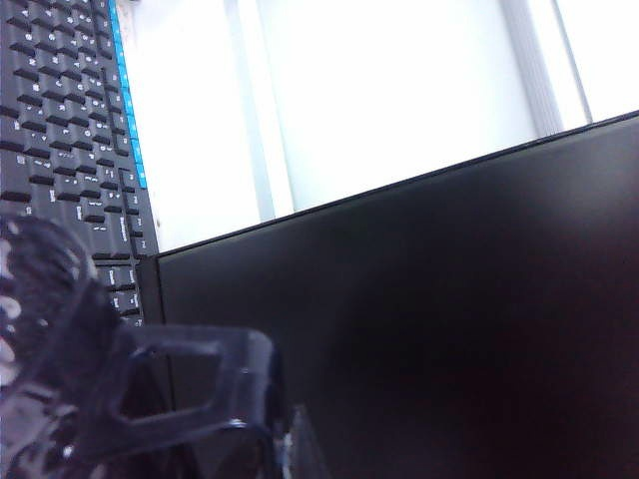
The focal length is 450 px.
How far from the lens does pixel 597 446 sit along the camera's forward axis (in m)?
0.180

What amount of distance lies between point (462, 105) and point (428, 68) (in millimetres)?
49

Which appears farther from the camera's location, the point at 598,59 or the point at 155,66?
the point at 155,66

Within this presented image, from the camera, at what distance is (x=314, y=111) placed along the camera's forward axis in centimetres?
46.1

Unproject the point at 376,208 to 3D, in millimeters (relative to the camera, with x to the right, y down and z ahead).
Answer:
(26, -15, 229)

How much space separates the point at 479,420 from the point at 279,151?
340 mm

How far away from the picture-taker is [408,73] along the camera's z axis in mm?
429

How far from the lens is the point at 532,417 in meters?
0.192

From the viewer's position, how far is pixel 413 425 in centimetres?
21.2

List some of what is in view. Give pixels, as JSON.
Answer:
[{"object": "black cup", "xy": [50, 340]}]

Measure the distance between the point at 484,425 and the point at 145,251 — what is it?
0.968 ft

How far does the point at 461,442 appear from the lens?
202mm

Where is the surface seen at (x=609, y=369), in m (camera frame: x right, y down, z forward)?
(0.113, 0.053, 0.182)

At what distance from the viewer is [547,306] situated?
194mm

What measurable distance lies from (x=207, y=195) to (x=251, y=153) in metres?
0.069

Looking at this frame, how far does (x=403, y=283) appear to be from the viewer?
8.65 inches

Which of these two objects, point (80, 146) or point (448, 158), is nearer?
point (80, 146)

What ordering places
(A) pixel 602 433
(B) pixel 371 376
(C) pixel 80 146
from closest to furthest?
(A) pixel 602 433 < (B) pixel 371 376 < (C) pixel 80 146
